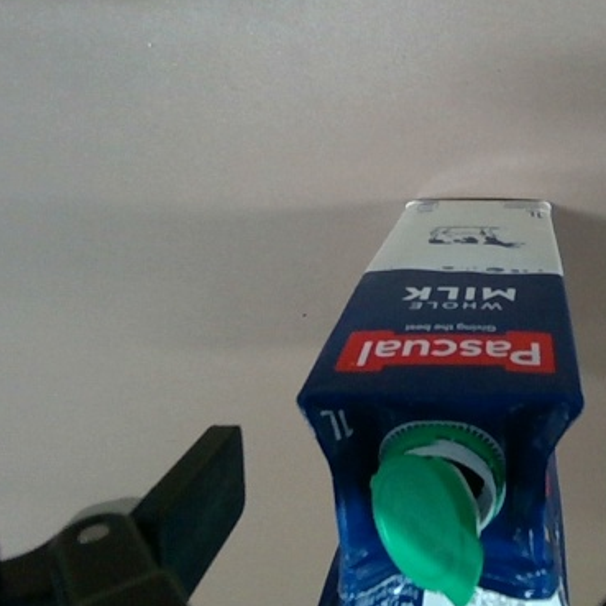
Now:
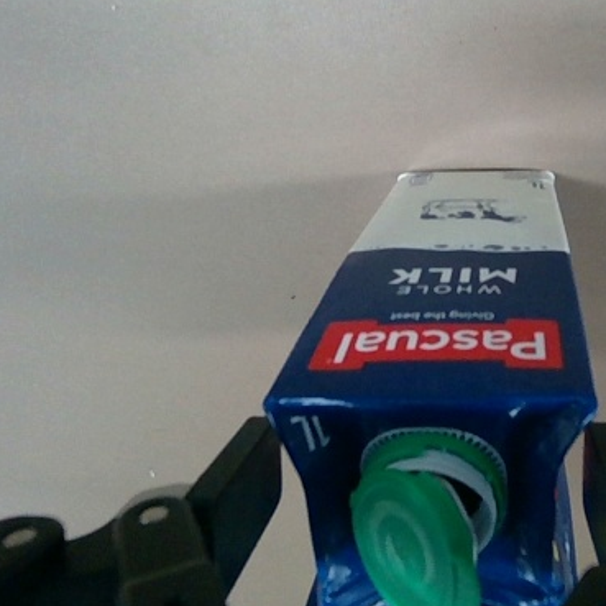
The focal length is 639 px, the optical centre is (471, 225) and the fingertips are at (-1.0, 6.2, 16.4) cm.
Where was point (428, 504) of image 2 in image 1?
[441, 485]
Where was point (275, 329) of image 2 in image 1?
[287, 344]
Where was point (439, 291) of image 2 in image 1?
[447, 307]
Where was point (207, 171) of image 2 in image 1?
[229, 196]
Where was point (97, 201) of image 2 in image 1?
[124, 221]
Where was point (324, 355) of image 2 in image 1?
[348, 359]
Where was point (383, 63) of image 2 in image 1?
[395, 99]
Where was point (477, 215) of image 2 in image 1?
[480, 241]
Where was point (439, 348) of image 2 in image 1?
[448, 355]
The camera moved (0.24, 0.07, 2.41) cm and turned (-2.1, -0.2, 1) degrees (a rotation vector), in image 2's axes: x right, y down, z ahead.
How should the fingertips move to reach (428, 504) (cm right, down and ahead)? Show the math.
In image 1: (441, 485)
Lens distortion: small
Without the rotation = (441, 485) rotated by (2.1, 0.2, -1) degrees = (448, 459)
Disparity in y = 459 - 504 = -45 px
Pixels from centre = 459 - 225 = 234 px
Depth = (focal length * move down - pixels from centre * move ahead) / disparity = (639 * 0.07 - 234 * 2.41) / (-45) = (44.73 - 563.94) / (-45) = -519.21 / (-45) = 11.5 cm
Right of the camera = (x - centre x) * depth / focal length = (428 - 471) * 11.5 / 639 = -0.8 cm
Down from the camera = (y - centre y) * depth / focal length = (504 - 225) * 11.5 / 639 = 5.0 cm
Offset = (right, down, depth) - fingertips = (-0.8, 5.0, 11.5) - (-1.0, 6.2, 16.4) = (0.2, -1.2, -4.9) cm
If I closed now, would that point be between the fingertips? maybe
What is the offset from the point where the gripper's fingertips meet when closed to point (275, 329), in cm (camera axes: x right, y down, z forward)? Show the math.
In image 1: (287, 344)
Lens distortion: small
Without the rotation = (287, 344) rotated by (2.1, 0.2, -1) degrees = (292, 323)
Disparity in x = 292 - 275 = 17 px
Pixels from centre = 292 - 471 = -179 px
Depth = (focal length * move right - pixels from centre * move ahead) / disparity = (639 * 0.24 - (-179) * 2.41) / 17 = (153.36 - (-431.39)) / 17 = 584.75 / 17 = 34.4 cm
Right of the camera = (x - centre x) * depth / focal length = (275 - 471) * 34.4 / 639 = -10.6 cm
Down from the camera = (y - centre y) * depth / focal length = (329 - 225) * 34.4 / 639 = 5.6 cm
Offset = (right, down, depth) - fingertips = (-10.6, 5.6, 34.4) - (-1.0, 6.2, 16.4) = (-9.6, -0.6, 18.0) cm
If I closed now, would that point be between the fingertips? no
